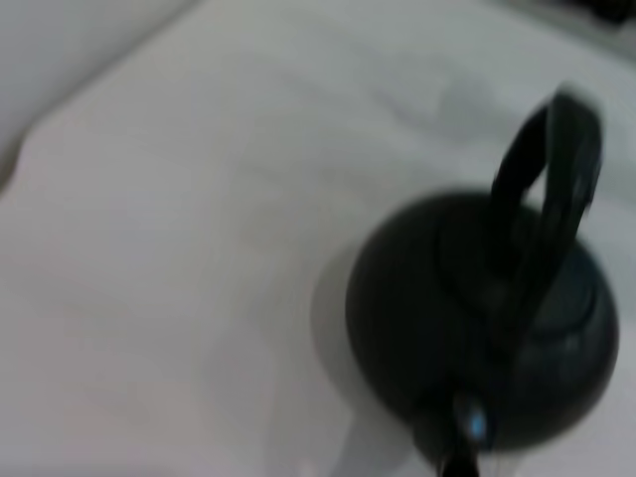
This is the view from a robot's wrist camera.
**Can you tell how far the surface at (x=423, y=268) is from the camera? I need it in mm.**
Roughly 256 millimetres.

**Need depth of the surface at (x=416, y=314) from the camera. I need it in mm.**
Close to 251 millimetres.

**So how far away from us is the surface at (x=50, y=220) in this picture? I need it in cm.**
Looks like 33.9 centimetres.

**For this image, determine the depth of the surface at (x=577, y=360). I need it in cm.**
It's 24.1 centimetres away.

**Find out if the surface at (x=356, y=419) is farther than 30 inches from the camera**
no

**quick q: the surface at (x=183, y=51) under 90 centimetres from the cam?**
yes

